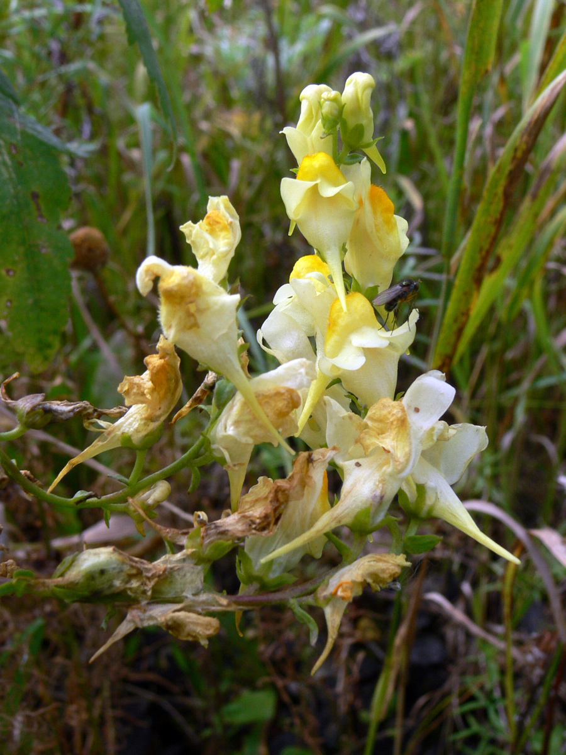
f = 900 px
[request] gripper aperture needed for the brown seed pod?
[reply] Roughly 0.7 centimeters.
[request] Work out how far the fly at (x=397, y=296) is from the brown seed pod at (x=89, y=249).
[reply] Just about 9.8 centimeters.
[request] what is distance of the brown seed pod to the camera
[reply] It's 19.4 centimeters away.
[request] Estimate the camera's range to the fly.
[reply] It's about 11.6 centimeters away.
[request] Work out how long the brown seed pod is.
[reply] I make the brown seed pod about 1.0 centimeters.
